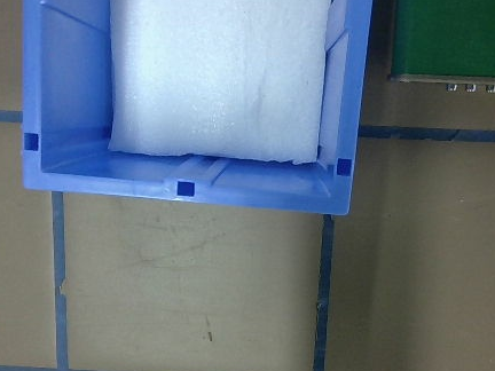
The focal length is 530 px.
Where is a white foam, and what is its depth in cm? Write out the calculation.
Pixel: (220, 17)
Edges: (112, 39), (323, 50)
Size in pixels = √((323 - 112)² + (50 - 39)²) = 211 px
True size ≈ 16.1 cm
Distance = focal length · true size / size in pixels = 530 · 16.1 / 211 = 40.4 cm
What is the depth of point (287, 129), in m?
0.418
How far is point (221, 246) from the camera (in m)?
0.471
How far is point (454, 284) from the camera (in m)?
0.476
